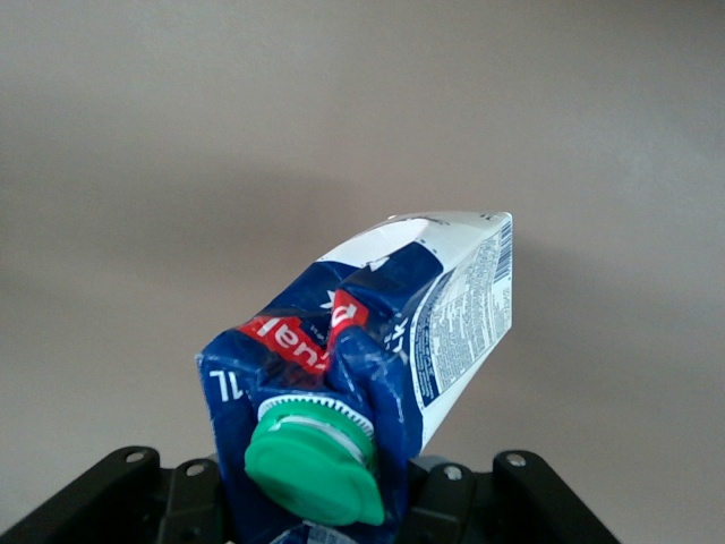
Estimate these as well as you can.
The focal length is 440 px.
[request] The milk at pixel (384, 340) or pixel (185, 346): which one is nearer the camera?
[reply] The milk at pixel (384, 340), by the look of it.
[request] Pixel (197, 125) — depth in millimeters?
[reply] About 415 millimeters.
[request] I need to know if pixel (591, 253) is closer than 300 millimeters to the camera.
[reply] No
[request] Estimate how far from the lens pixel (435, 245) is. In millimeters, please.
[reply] Pixel (435, 245) sits about 159 millimeters away.
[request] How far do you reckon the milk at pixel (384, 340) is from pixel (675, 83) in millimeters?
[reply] Roughly 434 millimeters in a straight line.
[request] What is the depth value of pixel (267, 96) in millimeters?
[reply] About 404 millimeters from the camera.
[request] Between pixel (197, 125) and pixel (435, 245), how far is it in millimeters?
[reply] About 341 millimeters apart.
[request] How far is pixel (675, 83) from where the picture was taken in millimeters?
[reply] The depth is 388 millimeters.
